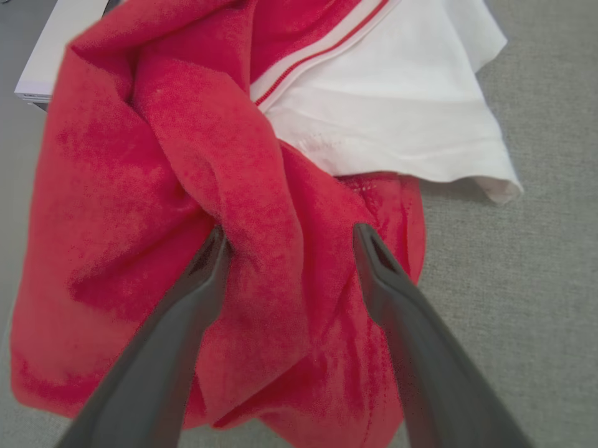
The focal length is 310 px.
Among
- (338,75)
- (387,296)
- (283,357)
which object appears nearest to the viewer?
(387,296)

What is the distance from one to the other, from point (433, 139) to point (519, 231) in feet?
0.221

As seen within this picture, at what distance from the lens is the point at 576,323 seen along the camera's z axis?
0.445 ft

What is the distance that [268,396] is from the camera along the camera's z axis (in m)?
0.109

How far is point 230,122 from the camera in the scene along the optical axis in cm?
9.3

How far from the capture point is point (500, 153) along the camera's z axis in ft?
0.386

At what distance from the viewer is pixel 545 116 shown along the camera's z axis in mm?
160

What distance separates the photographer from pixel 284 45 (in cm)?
14.6

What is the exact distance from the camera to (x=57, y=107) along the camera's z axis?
82 millimetres

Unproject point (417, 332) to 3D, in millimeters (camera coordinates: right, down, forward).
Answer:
(26, 24, 69)

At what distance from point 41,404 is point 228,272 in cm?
10.6

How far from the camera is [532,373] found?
13.3cm

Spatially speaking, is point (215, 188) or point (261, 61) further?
point (261, 61)

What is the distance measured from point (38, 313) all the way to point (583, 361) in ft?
0.706

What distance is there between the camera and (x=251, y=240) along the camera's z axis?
84mm

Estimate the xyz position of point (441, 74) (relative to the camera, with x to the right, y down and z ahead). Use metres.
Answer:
(0.062, -0.065, 0.131)

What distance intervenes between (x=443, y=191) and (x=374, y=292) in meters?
0.094

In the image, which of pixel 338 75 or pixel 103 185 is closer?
pixel 103 185

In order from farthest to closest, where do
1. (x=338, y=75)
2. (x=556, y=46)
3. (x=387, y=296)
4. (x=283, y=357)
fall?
1. (x=556, y=46)
2. (x=338, y=75)
3. (x=283, y=357)
4. (x=387, y=296)

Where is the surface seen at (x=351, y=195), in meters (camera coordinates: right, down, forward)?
(0.021, -0.012, 0.124)

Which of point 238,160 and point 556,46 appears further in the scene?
point 556,46

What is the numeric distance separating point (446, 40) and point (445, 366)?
135mm

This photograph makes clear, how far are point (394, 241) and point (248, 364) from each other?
7.3cm
